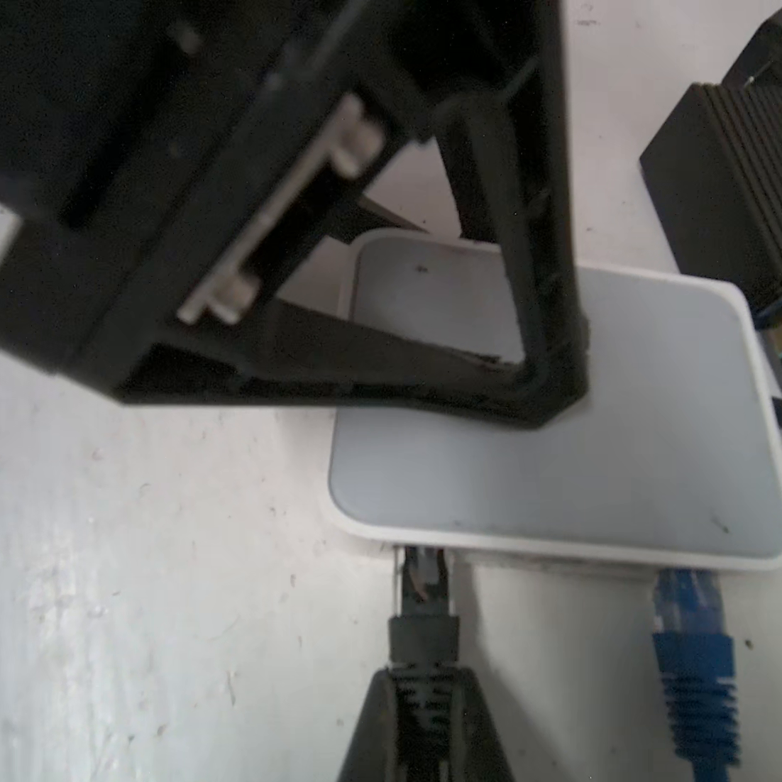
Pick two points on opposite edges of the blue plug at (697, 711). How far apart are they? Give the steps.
Physical size ≈ 1.3 cm
Edges: (670, 717), (734, 704)
Size in the image = √((734 - 670)² + (717 - 704)²) = 65 px
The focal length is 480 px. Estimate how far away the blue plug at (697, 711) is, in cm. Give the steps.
Depth = focal length · physical size / size in the image = 480 · 1.3 / 65 = 9.6 cm
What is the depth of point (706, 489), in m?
0.102
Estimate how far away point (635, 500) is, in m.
0.098
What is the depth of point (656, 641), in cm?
10.6
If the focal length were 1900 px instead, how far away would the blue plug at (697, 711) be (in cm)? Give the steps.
Depth = focal length · physical size / size in the image = 1900 · 1.3 / 65 = 38.0 cm
